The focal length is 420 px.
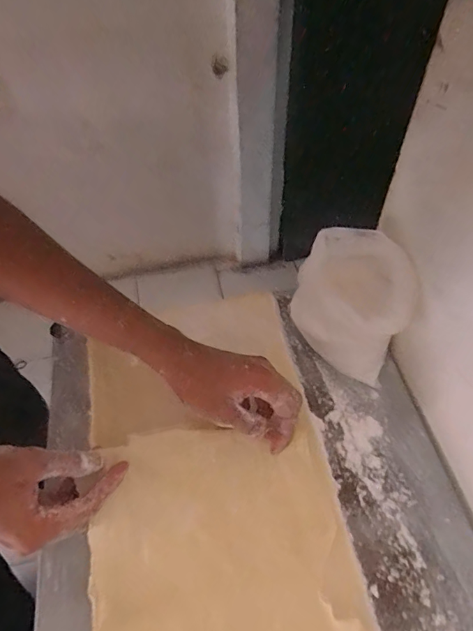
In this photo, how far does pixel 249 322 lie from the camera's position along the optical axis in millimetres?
529

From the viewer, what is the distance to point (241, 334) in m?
0.528

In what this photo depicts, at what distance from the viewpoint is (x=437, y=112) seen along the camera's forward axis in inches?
13.10

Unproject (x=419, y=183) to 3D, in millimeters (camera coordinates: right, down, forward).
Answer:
(171, -124, 396)

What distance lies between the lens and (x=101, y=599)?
35.2 centimetres

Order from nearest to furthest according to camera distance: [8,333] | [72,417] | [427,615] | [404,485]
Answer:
1. [427,615]
2. [404,485]
3. [72,417]
4. [8,333]

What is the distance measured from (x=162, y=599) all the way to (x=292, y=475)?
0.499ft

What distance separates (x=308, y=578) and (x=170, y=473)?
148 millimetres

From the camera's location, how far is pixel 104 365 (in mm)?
485

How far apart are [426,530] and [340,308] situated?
21.6 centimetres

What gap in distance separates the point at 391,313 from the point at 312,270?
8.7 centimetres

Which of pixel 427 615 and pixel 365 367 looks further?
pixel 365 367

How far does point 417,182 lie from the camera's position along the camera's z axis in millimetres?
398

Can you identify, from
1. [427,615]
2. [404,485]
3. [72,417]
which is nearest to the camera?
[427,615]

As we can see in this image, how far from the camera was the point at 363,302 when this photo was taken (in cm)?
41.4

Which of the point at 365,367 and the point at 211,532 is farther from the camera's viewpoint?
the point at 365,367

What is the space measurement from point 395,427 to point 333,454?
72mm

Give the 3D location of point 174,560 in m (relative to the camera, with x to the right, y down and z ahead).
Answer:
(-0.054, 0.212, 0.367)

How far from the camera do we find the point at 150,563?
1.201 feet

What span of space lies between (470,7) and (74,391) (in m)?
0.468

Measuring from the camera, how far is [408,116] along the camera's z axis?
0.354 metres

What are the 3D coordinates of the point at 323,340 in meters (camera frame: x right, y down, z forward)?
(0.089, 0.026, 0.435)

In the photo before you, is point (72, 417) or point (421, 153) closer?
point (421, 153)
